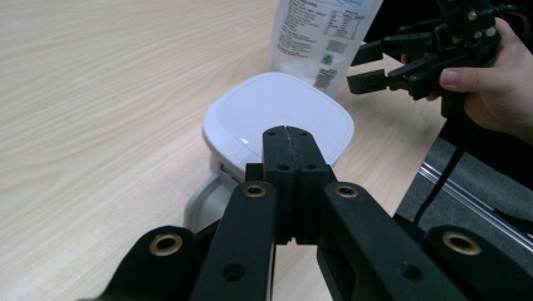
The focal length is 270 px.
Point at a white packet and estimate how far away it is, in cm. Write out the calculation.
Pixel: (321, 26)
Edges: (277, 14), (357, 49)
Apparent size = √((357 - 277)² + (49 - 14)²) = 87 px
Real size ≈ 9.8 cm
Distance from the camera = focal length · real size / apparent size = 270 · 9.8 / 87 = 30.4 cm
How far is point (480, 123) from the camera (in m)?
0.293
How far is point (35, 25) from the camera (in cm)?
34.1
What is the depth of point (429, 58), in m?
0.273
